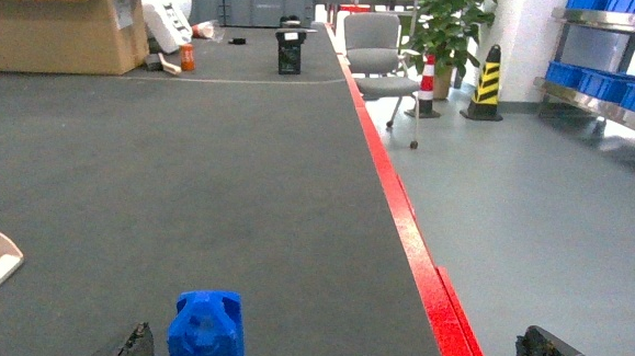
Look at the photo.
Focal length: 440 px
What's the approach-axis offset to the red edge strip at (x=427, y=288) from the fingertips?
30.3 cm

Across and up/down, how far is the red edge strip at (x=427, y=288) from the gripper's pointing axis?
right: 13.2 cm and down: 22.0 cm

